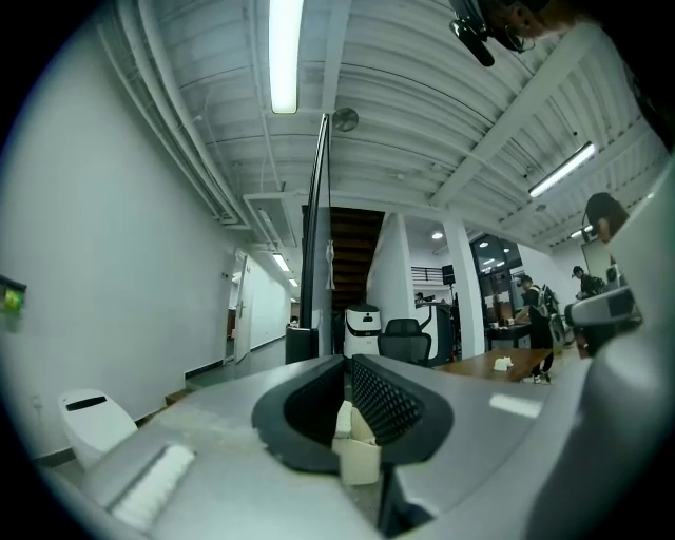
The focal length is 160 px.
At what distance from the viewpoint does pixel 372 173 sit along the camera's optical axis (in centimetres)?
176.3

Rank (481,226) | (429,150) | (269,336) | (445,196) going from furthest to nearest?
(269,336)
(481,226)
(445,196)
(429,150)

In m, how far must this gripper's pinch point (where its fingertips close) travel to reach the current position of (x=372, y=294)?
2.91

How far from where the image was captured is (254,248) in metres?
3.30

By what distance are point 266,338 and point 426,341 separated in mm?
3413

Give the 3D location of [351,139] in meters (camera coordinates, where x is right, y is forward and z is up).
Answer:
(0.120, 1.348, 1.367)

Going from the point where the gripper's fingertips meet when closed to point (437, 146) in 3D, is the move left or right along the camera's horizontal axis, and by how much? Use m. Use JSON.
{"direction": "right", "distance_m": 1.062}

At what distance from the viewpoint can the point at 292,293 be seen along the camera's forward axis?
12.365 ft

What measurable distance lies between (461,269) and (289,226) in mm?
2660

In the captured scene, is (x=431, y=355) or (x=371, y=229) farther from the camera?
(x=371, y=229)

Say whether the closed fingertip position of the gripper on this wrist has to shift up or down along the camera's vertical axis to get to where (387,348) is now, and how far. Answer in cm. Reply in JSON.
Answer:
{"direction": "down", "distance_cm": 66.1}

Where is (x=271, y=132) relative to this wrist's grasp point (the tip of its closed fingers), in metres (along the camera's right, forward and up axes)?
(-0.701, 1.119, 1.483)

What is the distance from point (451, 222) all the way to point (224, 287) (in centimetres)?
386.5

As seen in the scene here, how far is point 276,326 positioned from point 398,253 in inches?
121.27

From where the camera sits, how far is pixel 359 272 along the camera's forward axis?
10.156 feet

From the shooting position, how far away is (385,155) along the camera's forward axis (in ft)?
4.97

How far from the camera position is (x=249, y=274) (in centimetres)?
319.3

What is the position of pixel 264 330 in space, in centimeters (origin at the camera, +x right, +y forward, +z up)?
(-177.9, 341.8, -135.7)

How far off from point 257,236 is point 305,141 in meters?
2.14

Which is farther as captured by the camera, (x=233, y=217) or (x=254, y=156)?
(x=233, y=217)

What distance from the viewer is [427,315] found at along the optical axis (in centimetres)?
205.7

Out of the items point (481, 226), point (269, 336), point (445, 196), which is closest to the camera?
point (445, 196)

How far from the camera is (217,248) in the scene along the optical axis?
216.4cm

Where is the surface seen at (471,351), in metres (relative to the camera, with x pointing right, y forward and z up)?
(1.680, 1.562, -1.005)

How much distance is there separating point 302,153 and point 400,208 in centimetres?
142.9

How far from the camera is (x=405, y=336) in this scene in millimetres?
1369

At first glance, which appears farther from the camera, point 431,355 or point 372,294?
point 372,294
